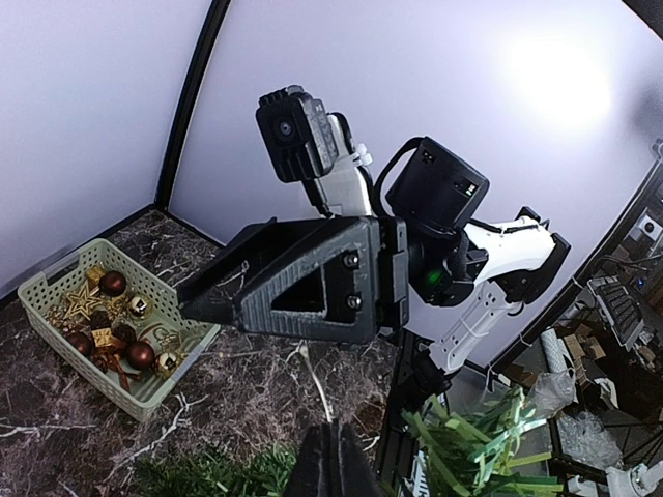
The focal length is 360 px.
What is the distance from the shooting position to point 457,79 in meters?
0.602

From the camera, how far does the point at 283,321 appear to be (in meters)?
0.146

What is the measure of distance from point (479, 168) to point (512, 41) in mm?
272

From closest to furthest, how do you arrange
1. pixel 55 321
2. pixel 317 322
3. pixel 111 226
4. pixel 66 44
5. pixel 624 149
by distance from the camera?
pixel 317 322 < pixel 66 44 < pixel 55 321 < pixel 624 149 < pixel 111 226

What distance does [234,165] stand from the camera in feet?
2.694

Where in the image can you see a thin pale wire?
(320,392)

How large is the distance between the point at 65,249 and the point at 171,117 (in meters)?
0.395

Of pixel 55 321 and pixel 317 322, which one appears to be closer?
pixel 317 322

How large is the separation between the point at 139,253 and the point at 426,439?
0.760 m

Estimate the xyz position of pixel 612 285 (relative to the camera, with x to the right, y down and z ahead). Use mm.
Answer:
(677, 83, 634)

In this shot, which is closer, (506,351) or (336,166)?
(336,166)

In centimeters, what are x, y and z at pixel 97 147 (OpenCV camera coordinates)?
(-44.0, -20.0, 58.0)

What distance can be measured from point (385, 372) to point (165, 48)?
2.739 ft

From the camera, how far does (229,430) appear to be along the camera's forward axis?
0.499 metres

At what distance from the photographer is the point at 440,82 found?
61.5 centimetres

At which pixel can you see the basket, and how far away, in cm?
(64, 278), 51.2 cm

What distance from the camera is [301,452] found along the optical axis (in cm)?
7.5

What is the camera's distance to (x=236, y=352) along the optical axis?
2.060 ft

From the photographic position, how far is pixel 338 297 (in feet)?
0.581
